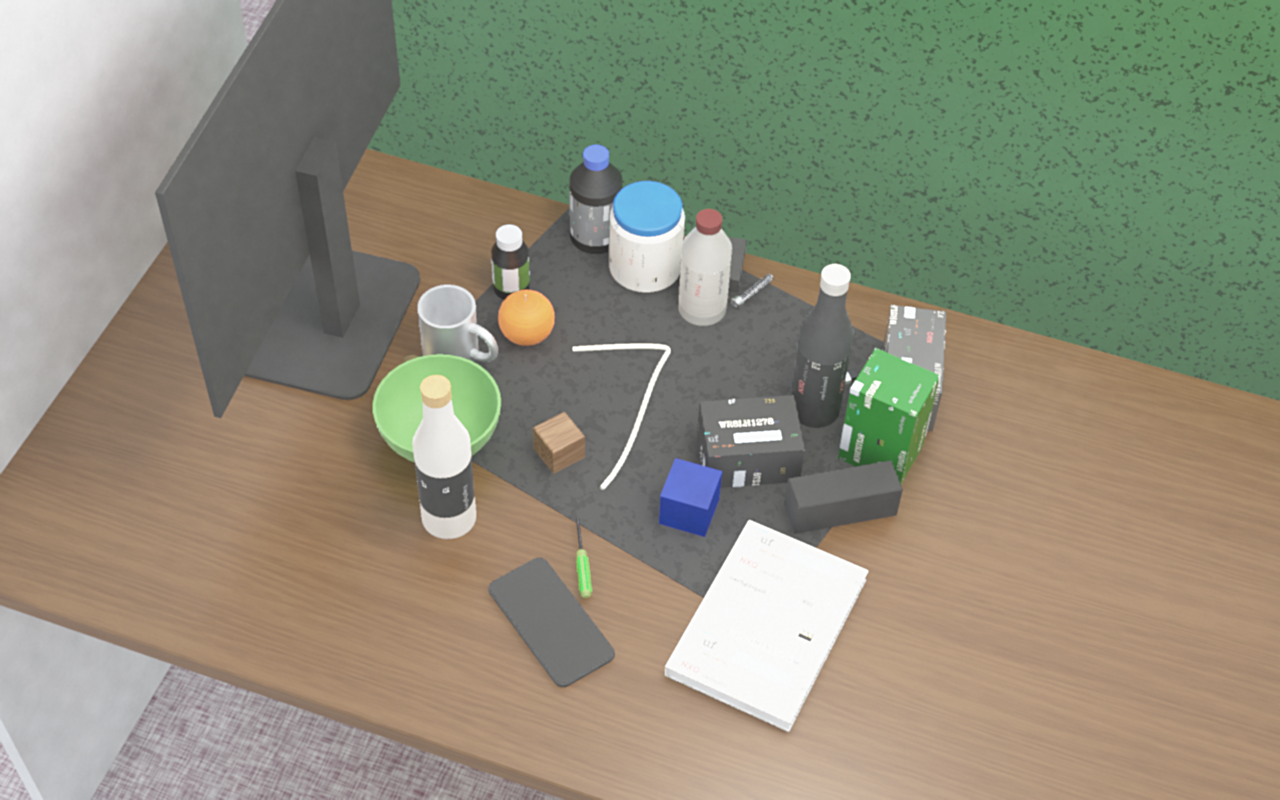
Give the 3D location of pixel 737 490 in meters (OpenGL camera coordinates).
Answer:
(0.110, -0.102, -2.041)

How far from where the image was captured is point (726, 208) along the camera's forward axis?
260.4 cm

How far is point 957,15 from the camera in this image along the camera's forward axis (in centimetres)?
221.0

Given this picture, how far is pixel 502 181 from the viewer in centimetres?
272.7

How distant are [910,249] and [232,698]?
1164 mm

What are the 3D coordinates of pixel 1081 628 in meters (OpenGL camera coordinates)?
(0.474, -0.245, -1.941)

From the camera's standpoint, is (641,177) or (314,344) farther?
(641,177)

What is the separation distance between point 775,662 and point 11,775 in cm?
123.2

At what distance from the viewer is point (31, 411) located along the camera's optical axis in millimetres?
2059

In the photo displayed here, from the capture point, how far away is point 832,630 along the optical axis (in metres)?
1.909

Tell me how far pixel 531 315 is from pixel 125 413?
482mm

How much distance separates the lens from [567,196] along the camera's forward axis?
106.37 inches

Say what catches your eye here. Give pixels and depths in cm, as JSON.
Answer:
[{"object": "bottle", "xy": [593, 200], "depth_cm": 218.5}, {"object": "monitor", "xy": [288, 207], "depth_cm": 195.6}]

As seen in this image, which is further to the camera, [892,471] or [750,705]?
[892,471]

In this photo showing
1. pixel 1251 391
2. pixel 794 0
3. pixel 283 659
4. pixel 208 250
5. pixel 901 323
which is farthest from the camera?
pixel 1251 391

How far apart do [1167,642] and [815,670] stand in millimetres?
386

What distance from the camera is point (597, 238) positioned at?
2237mm

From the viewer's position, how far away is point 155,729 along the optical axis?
2577mm
